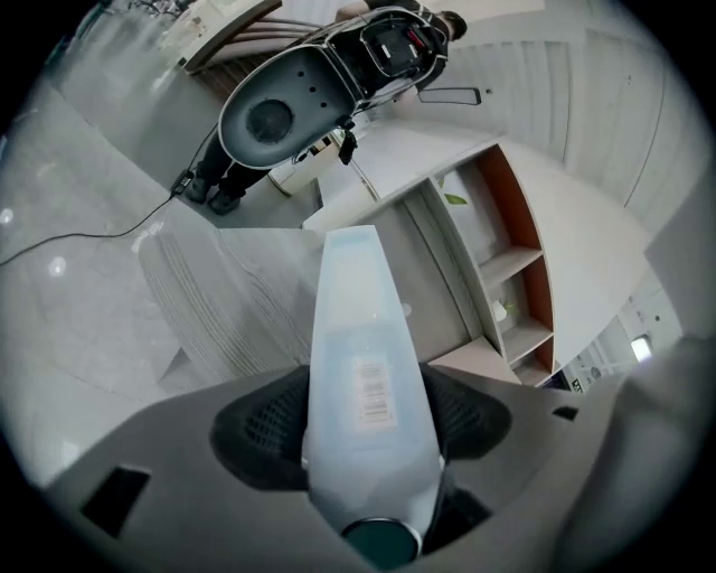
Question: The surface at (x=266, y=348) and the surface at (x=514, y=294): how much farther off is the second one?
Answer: about 30.6cm

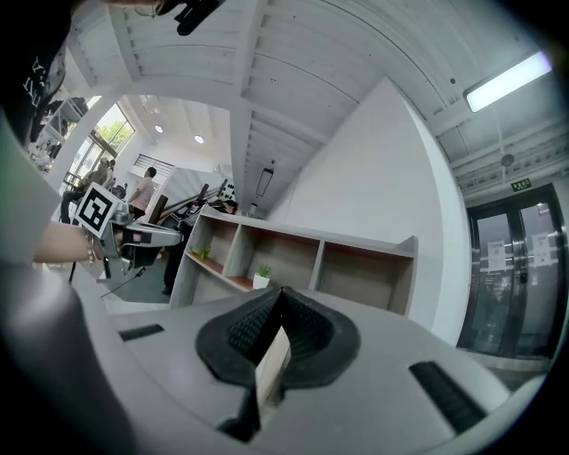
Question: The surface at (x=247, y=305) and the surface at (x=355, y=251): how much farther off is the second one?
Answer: about 29.7cm

